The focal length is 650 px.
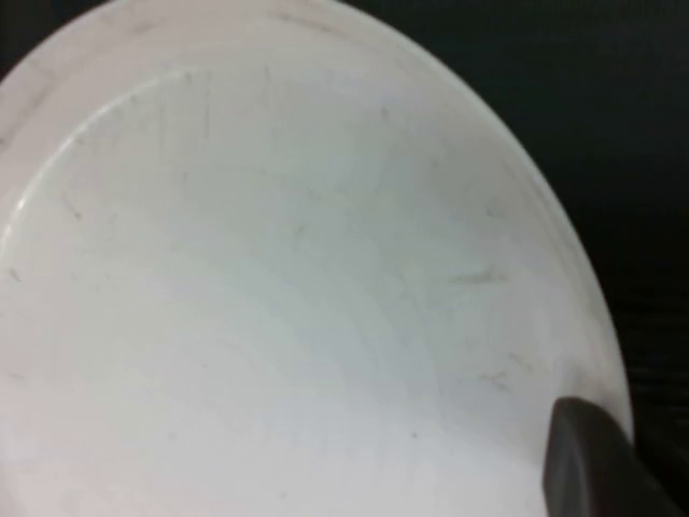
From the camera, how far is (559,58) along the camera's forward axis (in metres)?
0.18

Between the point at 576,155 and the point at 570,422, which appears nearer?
the point at 570,422

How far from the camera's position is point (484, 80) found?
0.18 m

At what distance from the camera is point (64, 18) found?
22.3 centimetres

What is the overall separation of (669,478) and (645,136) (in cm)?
10.7

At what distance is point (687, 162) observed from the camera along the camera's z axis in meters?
0.17

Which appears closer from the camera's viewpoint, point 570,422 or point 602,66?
point 570,422

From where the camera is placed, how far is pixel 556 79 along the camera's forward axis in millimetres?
178

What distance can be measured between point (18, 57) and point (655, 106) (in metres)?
0.20

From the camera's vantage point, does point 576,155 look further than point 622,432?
Yes

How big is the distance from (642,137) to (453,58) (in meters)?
0.06

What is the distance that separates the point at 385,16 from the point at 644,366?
0.12m

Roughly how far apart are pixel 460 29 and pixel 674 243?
82 mm

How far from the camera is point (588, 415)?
105mm

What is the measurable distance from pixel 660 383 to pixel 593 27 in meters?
0.10

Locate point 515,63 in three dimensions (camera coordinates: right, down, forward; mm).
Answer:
(47, -58, 181)

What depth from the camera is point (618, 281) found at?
173 mm

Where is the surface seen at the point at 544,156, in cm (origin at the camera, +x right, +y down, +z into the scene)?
(5.5, -3.2, 17.9)

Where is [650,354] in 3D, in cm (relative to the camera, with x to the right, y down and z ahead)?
(8.0, 2.1, 17.2)

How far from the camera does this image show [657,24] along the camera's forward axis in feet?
0.56

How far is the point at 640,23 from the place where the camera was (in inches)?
6.75
